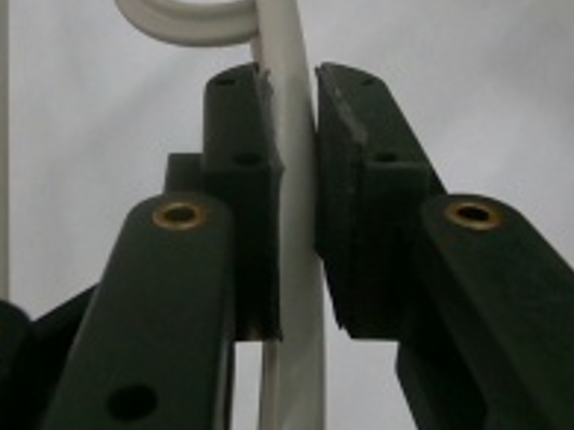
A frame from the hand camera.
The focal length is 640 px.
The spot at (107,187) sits twenty-four centimetres from the camera.
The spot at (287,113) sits eleven centimetres from the camera.
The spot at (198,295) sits seven centimetres from the camera.
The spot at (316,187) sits eleven centimetres from the camera.
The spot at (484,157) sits thirty-one centimetres from the camera.
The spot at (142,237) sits eight centimetres from the camera.
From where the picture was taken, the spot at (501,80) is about thirty-three centimetres away.
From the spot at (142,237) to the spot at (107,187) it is seventeen centimetres.
